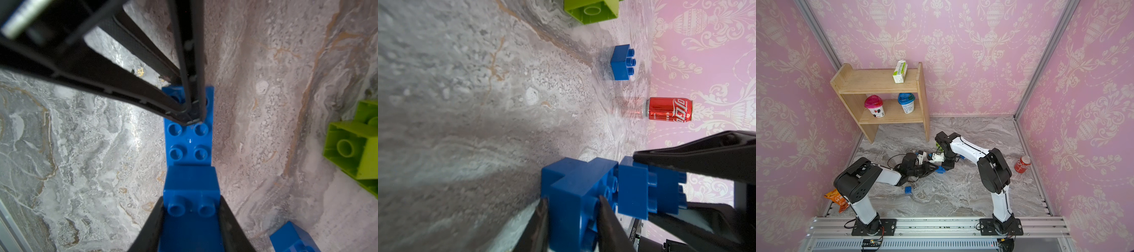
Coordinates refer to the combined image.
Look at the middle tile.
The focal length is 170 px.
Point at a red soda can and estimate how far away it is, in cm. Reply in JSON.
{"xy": [668, 113], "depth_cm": 47.9}
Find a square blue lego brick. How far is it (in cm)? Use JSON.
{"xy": [647, 190], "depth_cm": 11.2}
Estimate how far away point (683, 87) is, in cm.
59.9
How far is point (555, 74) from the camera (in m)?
0.121
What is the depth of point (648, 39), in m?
0.487
